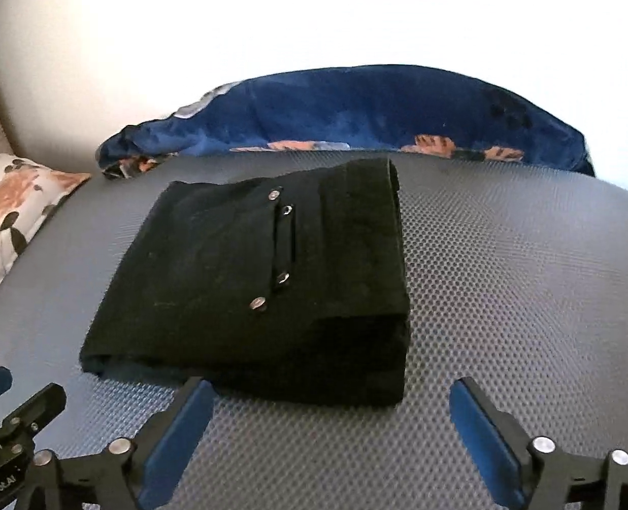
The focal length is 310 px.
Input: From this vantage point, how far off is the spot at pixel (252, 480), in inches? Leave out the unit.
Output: 5.9
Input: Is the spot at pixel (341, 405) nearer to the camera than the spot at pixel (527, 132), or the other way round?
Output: spot at pixel (341, 405)
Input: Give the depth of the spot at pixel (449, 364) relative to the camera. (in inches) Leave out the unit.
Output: 7.3
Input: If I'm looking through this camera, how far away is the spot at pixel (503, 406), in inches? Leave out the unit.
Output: 6.1
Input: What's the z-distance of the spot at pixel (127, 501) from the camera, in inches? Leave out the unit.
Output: 1.8
